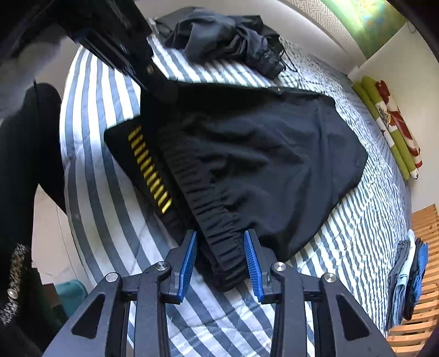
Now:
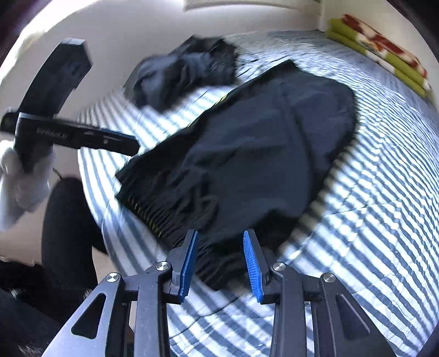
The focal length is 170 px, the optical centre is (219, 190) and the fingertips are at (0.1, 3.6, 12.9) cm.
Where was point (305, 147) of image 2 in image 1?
[331, 178]
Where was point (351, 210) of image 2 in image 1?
[336, 249]
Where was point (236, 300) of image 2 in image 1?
[232, 312]
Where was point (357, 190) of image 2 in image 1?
[343, 234]
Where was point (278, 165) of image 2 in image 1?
[304, 180]
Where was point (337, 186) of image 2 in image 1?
[332, 225]
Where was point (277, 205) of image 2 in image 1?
[290, 221]
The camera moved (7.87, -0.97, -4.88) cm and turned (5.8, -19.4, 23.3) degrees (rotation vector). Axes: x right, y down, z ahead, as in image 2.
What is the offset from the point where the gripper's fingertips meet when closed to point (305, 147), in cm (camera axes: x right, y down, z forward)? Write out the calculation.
Match in image 1: (331, 178)
Lens distortion: too large to triangulate
Depth ≈ 19.3 cm
Right of the camera ≈ 11.0 cm
Down from the camera ≈ -5.5 cm
From the fingertips = (right, down, depth) - fingertips = (11.0, -5.5, 19.3) - (0.1, 3.6, 12.9) = (10.9, -9.1, 6.4) cm
Would the fingertips close on that exact spot? no
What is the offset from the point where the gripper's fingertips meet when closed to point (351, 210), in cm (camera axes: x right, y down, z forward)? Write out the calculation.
Match in image 1: (336, 249)
Lens distortion: too large to triangulate
Depth ≈ 16.4 cm
Right of the camera ≈ 16.4 cm
Down from the camera ≈ 2.5 cm
From the fingertips = (right, down, depth) - fingertips = (16.4, 2.5, 16.4) - (0.1, 3.6, 12.9) = (16.3, -1.1, 3.5) cm
Would the fingertips close on that exact spot? no
